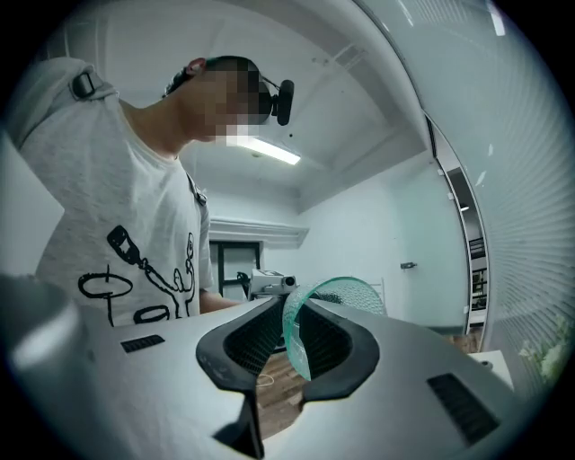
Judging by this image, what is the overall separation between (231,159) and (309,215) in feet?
6.879

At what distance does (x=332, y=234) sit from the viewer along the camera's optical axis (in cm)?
254.7

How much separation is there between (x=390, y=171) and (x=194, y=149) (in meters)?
3.160

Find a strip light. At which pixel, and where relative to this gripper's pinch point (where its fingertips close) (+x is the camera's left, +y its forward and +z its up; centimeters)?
(270, 151), offset (23.0, 168.8, 121.1)

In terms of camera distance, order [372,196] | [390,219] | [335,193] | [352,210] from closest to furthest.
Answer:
[390,219], [372,196], [352,210], [335,193]

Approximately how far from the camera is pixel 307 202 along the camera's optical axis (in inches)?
127.63

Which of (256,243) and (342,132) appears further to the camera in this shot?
(256,243)

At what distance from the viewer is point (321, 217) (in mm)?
2832

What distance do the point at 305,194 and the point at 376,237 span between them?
201.3cm

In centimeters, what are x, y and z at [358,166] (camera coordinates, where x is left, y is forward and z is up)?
(-128.3, 215.5, 116.7)

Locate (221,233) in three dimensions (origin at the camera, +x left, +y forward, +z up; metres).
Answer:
(1.247, 2.424, -0.041)

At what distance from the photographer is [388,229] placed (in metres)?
1.684

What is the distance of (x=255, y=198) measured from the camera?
9.805 feet

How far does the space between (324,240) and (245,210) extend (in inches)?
69.82

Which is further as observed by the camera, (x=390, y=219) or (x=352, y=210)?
(x=352, y=210)

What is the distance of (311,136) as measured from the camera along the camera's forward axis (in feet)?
7.029

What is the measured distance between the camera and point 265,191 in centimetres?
315.8

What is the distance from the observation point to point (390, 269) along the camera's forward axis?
5.300 feet
